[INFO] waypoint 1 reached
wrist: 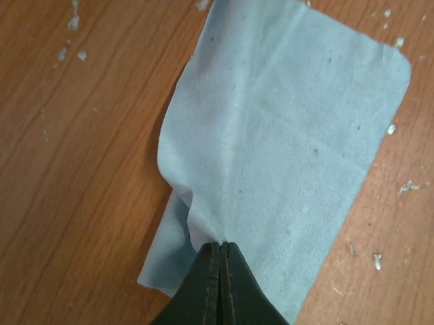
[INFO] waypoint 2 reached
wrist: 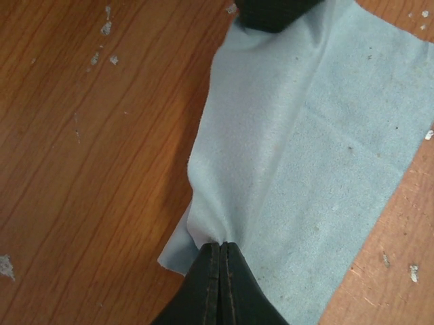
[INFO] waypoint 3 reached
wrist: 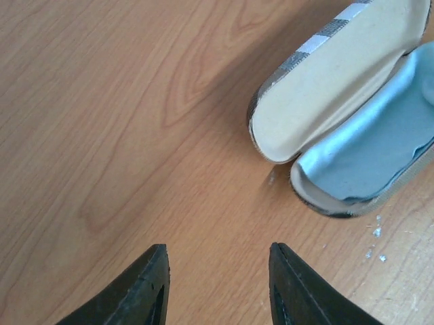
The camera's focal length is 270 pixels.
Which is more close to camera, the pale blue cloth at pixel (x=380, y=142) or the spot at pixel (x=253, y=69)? The pale blue cloth at pixel (x=380, y=142).
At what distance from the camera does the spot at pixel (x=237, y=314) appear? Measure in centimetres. 17.4 cm.
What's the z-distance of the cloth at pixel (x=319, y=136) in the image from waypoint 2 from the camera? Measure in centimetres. 10.9 cm.
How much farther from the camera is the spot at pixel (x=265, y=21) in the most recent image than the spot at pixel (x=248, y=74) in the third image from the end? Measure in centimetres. 10.0 cm.
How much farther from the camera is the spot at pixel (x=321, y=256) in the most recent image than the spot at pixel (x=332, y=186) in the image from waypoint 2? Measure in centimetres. 7.2 cm.
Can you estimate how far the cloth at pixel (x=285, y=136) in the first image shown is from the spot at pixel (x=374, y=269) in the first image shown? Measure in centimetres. 6.6 cm.
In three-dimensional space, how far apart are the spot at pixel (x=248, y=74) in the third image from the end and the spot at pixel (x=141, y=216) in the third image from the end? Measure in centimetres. 7.6 cm.
